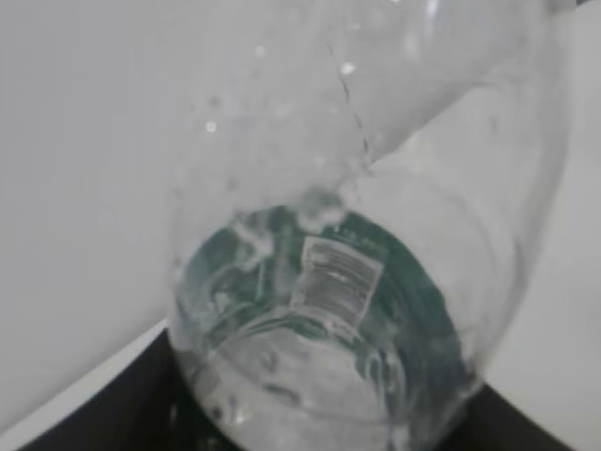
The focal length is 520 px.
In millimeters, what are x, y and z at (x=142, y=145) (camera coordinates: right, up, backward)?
(-117, 59, -387)

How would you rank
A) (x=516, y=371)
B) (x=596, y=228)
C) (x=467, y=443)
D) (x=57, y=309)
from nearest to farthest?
(x=467, y=443), (x=516, y=371), (x=596, y=228), (x=57, y=309)

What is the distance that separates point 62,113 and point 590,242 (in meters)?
0.34

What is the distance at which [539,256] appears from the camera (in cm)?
30.7

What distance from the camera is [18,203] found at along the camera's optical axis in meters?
0.35

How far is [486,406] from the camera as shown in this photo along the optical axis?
0.290 ft

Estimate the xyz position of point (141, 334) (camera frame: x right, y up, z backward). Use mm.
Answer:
(-125, -85, -413)

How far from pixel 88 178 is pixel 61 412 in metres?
0.16

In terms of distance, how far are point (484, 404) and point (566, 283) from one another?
0.728 ft

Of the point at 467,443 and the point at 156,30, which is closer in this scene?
the point at 467,443

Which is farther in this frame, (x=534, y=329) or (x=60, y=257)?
(x=60, y=257)

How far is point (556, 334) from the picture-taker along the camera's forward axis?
10.07 inches

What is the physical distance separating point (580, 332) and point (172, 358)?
0.22 meters

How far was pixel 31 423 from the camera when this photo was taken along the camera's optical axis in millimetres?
361

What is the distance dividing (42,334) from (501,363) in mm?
301

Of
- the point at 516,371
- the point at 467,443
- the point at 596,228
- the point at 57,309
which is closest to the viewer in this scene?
the point at 467,443

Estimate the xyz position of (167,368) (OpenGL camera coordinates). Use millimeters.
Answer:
(-25, -27, -98)

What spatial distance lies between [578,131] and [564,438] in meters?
0.28

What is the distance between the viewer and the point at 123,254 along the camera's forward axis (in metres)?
0.39

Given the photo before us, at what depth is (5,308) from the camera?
354 mm

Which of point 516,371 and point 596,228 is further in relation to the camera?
point 596,228

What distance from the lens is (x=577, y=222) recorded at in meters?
0.32

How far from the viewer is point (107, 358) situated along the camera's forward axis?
0.40 meters
